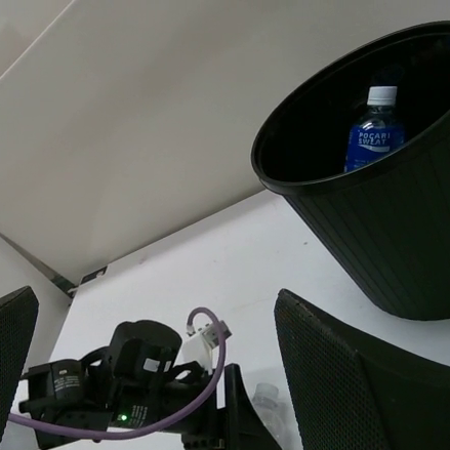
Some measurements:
Prompt: So how far away from us is the bin @ x=409, y=222 in this picture?
Response: approximately 0.38m

Prompt: The blue-labelled bottle @ x=377, y=133 right of the gripper? Reply YES or NO.
Response: YES

Prompt: 0.2m forward along the gripper axis — would that still leave it short of the blue-labelled bottle @ x=377, y=133? Reply YES or NO.
Response: YES

Prompt: What lateral offset separates the bin @ x=409, y=222 from the gripper's fingertips?
Response: right 0.23m

